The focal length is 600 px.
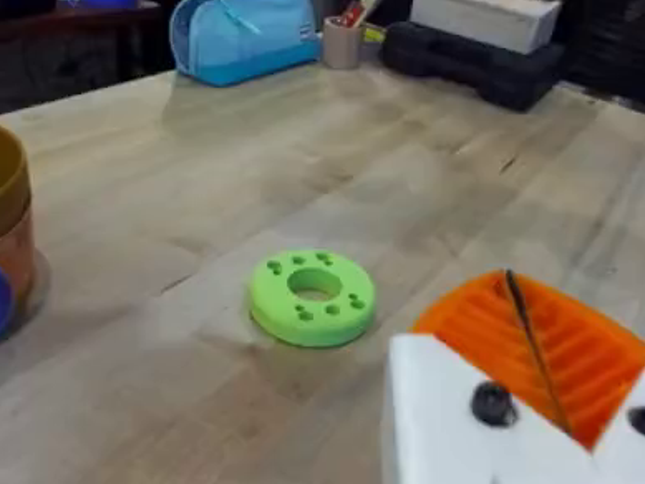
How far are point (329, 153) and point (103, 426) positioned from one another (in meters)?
0.38

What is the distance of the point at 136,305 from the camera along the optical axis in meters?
0.41

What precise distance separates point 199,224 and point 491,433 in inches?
16.69

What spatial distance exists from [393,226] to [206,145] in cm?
21.9

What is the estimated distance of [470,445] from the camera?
10.0 centimetres

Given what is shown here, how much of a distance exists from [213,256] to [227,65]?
1.189 ft

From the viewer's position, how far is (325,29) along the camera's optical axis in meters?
0.85

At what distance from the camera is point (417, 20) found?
0.91m

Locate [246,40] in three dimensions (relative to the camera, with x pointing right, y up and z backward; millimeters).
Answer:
(-93, 247, -757)

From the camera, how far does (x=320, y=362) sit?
388 millimetres

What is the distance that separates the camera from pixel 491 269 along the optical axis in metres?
0.50

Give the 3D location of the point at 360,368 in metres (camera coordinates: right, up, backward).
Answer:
(0.025, -0.082, -0.386)

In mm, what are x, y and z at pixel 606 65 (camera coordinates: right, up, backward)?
(713, 444, -1488)

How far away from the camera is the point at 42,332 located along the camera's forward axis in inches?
15.20

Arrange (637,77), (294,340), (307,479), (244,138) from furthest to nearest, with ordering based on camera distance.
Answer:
(637,77) → (244,138) → (294,340) → (307,479)

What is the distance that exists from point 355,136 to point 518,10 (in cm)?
32.9

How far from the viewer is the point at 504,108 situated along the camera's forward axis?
81.6cm

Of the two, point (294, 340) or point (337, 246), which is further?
point (337, 246)

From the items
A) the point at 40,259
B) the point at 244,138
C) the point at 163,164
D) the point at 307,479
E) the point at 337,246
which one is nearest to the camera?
the point at 307,479

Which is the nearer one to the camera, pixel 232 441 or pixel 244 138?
pixel 232 441

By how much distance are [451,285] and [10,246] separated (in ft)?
1.00

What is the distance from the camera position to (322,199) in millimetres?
559

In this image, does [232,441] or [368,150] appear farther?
[368,150]
